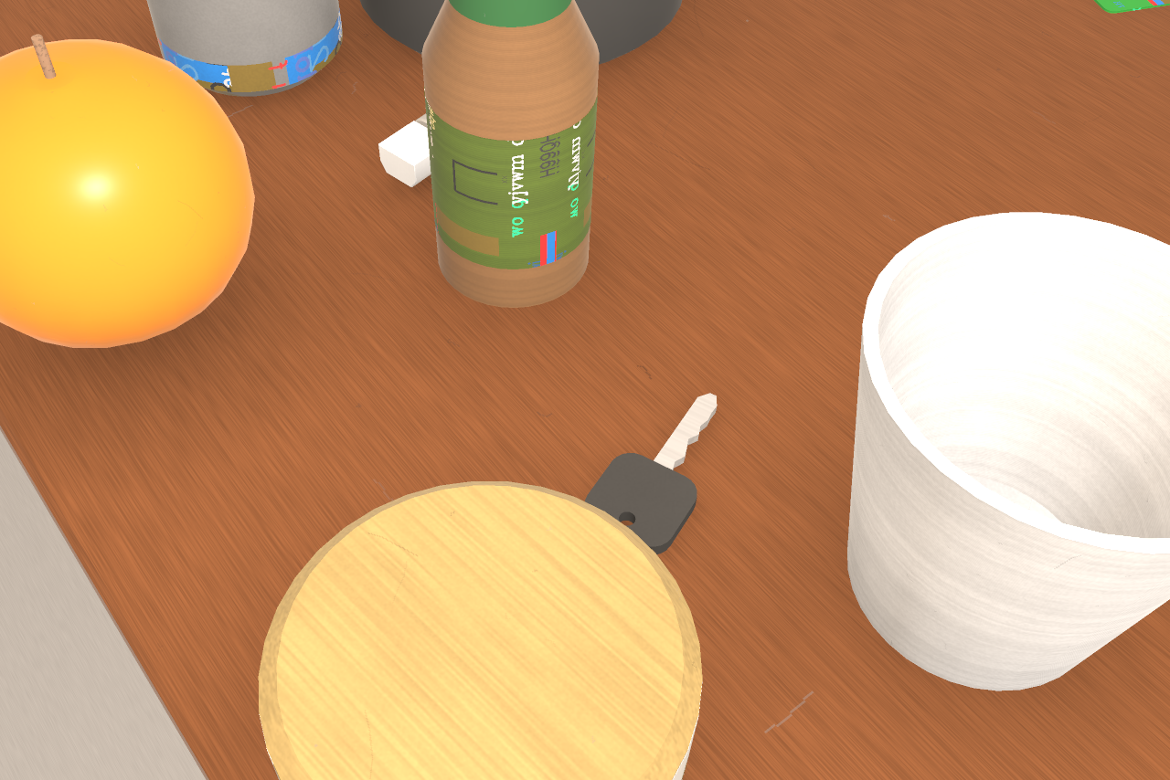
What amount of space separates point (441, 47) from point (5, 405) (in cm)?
14.4

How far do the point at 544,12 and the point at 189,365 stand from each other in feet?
0.43

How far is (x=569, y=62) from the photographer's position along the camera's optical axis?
0.28 metres

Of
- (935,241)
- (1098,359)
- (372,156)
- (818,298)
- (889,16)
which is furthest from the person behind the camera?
(889,16)

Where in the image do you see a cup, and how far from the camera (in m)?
[1031, 419], 0.281 m

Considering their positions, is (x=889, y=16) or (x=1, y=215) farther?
(x=889, y=16)

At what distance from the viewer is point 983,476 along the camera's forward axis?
0.30 metres

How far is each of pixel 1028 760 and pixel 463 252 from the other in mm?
186

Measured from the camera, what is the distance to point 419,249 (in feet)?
1.14

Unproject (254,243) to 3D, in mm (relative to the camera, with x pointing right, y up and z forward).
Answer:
(-96, 43, 347)

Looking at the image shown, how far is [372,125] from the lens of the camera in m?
0.38

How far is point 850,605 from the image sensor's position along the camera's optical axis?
276 millimetres

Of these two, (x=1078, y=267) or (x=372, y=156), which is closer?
(x=1078, y=267)

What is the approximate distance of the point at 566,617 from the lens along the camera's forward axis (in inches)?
9.12

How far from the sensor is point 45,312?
28.0 cm

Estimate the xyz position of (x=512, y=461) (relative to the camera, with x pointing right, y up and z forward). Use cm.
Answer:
(-1.8, -1.8, 29.9)

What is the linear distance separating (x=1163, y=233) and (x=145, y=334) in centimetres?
29.7

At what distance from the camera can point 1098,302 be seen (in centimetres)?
25.8
